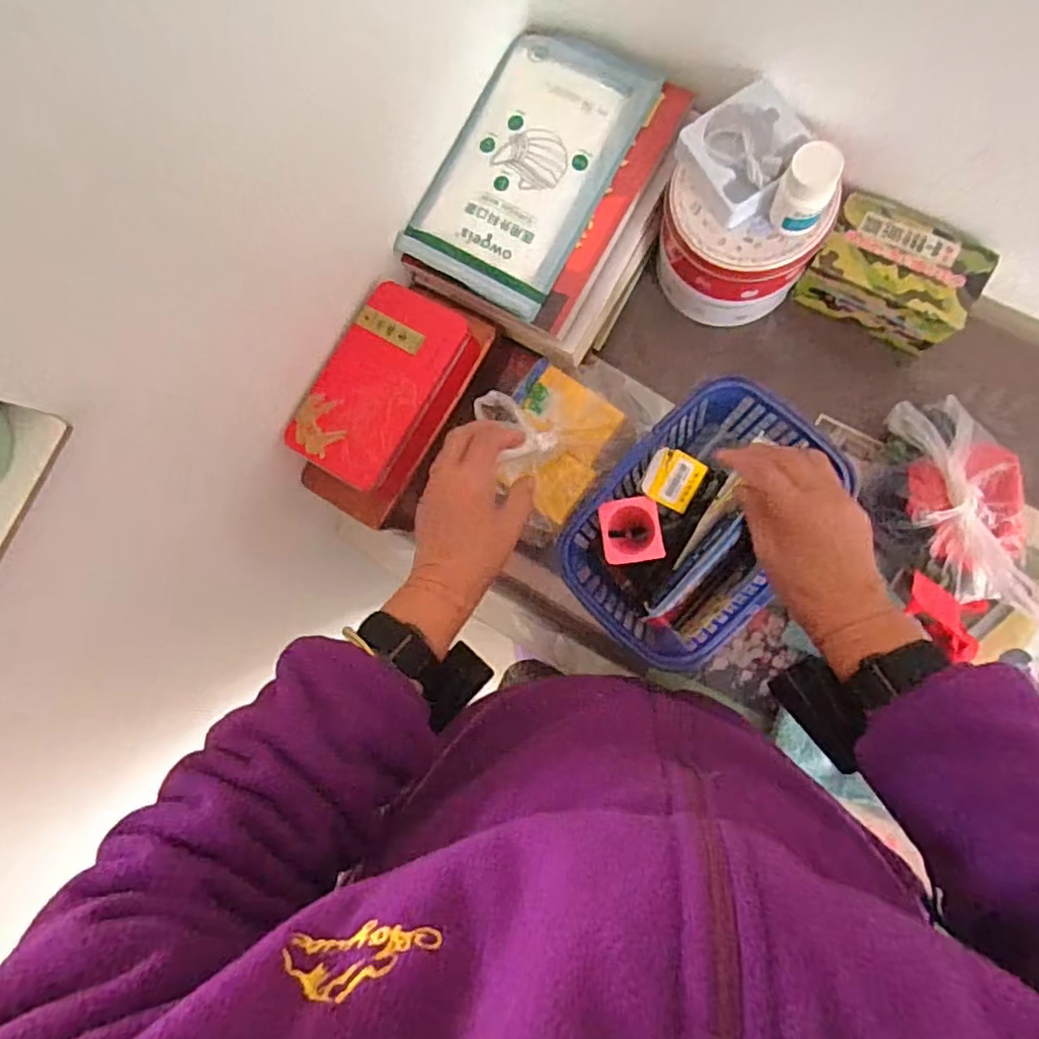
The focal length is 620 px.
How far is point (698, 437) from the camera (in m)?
0.480
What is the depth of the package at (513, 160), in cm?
53.0
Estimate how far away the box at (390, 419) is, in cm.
54.1
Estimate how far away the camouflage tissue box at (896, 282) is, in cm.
54.9
